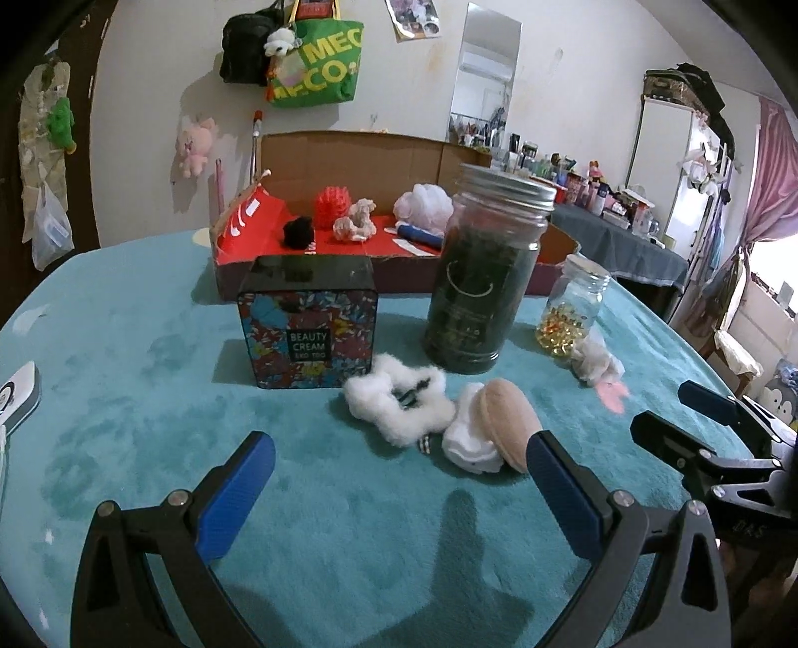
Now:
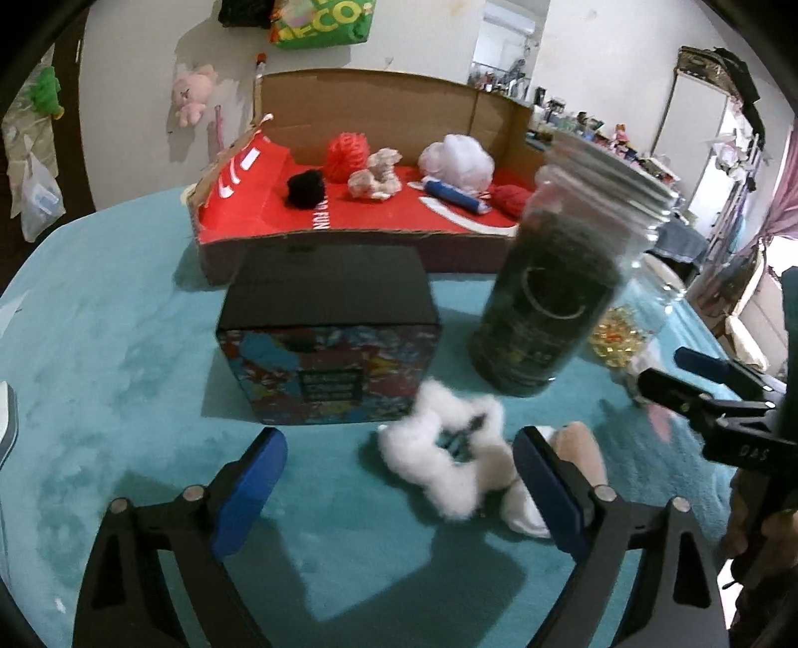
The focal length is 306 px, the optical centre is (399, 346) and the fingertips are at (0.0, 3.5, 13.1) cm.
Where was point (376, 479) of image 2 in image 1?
[342, 423]
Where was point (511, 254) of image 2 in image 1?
[442, 260]
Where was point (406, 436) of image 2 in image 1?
[362, 382]
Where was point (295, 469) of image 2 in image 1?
[279, 414]
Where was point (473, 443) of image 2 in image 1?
[420, 399]
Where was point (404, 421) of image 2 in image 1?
[362, 376]
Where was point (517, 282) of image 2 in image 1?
[446, 278]
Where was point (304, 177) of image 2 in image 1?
[297, 223]
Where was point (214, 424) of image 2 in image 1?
[222, 387]
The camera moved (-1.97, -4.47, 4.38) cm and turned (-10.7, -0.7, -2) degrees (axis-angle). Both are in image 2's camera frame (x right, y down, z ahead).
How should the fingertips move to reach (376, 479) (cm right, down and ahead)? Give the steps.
Match in image 1: (342, 423)
Lens distortion: small
Without the rotation = (342, 423) rotated by (10.7, 0.7, 2) degrees = (346, 362)
Parallax in y = 362 - 479 = -117 px
Pixels from centre = 362 - 346 = 16 px
Depth = (focal length × move down - pixels from centre × move ahead) / parallax = (306 × (-4.47) - 16 × 4.38) / (-117) = (-1367.82 - 70.08) / (-117) = -1437.9 / (-117) = 12.3 cm
Right of the camera ≈ -1.0 cm
Down from the camera ≈ 5.8 cm
From the fingertips = (right, down, depth) - fingertips = (-1.0, 5.8, 12.3) - (0.0, 3.5, 13.1) = (-1.0, 2.3, -0.8) cm
Between the fingers? no
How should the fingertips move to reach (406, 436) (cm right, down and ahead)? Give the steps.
Match in image 1: (362, 382)
Lens distortion: small
Without the rotation = (362, 382) rotated by (10.7, 0.7, 2) degrees = (366, 323)
Parallax in y = 323 - 436 = -113 px
Pixels from centre = 323 - 346 = -23 px
Depth = (focal length × move down - pixels from centre × move ahead) / parallax = (306 × (-4.47) - (-23) × 4.38) / (-113) = (-1367.82 - (-100.74)) / (-113) = -1267.08 / (-113) = 11.2 cm
Right of the camera = (x - centre x) × depth / focal length = (406 - 399) × 11.2 / 306 = 0.3 cm
Down from the camera = (y - centre y) × depth / focal length = (436 - 346) × 11.2 / 306 = 3.3 cm
From the fingertips = (right, down, depth) - fingertips = (0.3, 3.3, 11.2) - (0.0, 3.5, 13.1) = (0.3, -0.2, -1.9) cm
Between the fingers? yes
